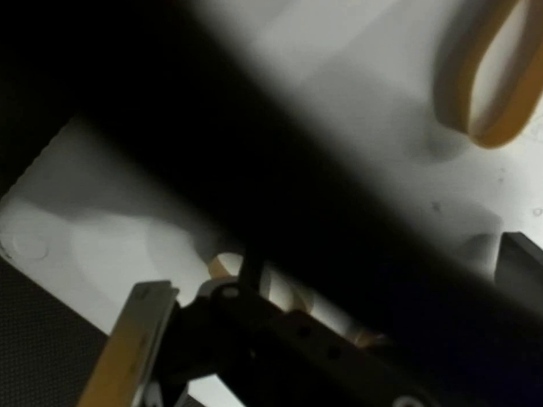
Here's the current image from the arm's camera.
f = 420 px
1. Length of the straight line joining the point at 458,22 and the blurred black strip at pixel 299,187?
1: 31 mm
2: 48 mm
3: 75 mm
3
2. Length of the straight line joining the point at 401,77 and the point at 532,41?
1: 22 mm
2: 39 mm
2
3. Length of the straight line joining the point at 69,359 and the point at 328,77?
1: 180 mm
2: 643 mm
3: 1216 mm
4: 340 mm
1
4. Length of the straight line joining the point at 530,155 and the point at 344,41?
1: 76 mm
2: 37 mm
1
